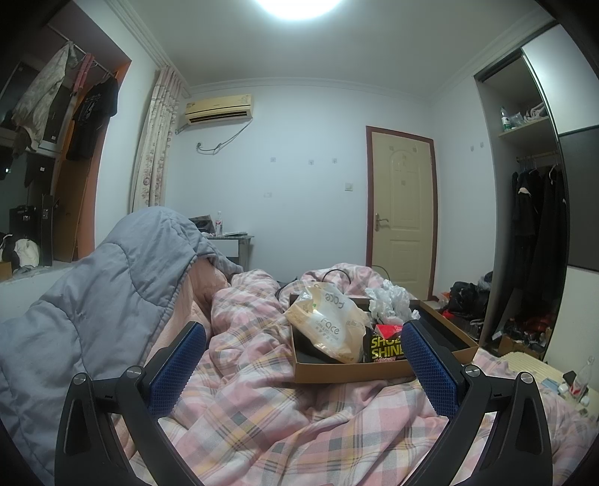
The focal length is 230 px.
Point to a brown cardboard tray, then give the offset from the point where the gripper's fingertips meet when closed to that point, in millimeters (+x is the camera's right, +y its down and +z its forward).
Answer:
(348, 372), offset (56, 108, 116)

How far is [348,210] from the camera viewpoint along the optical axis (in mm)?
2265

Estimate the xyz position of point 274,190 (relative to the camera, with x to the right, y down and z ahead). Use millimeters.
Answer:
(-276, -630, 2211)

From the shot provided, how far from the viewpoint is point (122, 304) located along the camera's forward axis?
274mm

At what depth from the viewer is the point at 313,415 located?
0.728ft

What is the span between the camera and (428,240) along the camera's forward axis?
2318mm

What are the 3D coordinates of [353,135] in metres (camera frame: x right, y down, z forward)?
(0.550, -1.263, 2.187)

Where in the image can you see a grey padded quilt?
(82, 318)

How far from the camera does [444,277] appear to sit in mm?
2175

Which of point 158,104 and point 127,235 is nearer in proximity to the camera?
point 127,235

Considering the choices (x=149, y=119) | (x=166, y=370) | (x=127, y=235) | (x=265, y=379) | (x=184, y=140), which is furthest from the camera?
(x=184, y=140)

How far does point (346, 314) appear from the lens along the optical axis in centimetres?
32.1

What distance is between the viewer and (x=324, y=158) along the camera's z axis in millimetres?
2202

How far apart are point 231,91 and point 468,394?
9.537ft

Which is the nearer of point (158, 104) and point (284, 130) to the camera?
point (158, 104)

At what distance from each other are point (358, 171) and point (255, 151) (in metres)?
1.081

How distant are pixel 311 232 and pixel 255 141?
1.123 metres

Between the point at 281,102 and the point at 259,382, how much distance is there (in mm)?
2610

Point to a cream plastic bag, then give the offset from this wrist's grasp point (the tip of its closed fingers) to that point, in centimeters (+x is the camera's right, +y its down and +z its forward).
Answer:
(330, 327), offset (3.9, 7.0, 18.1)

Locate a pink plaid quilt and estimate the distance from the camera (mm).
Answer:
(300,419), 212 mm

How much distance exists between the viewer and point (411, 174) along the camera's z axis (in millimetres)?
2238

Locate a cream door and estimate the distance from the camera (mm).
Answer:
(403, 209), 2275 mm
